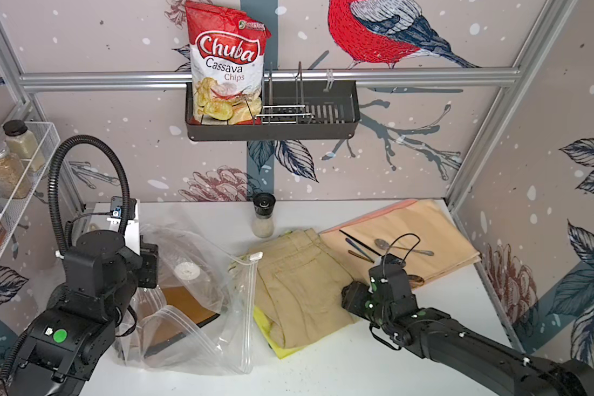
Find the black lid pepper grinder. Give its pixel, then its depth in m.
(264, 202), 1.078 m
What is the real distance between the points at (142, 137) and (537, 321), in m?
1.115
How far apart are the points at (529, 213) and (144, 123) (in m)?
1.007
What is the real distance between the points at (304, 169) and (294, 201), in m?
0.109
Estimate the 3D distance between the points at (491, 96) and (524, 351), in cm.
65.7
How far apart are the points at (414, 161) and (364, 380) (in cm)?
68.5
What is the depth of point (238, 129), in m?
0.922
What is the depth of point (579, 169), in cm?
80.0
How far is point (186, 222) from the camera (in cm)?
119.3
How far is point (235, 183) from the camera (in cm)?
124.9
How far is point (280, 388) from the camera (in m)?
0.872
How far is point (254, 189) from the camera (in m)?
1.254
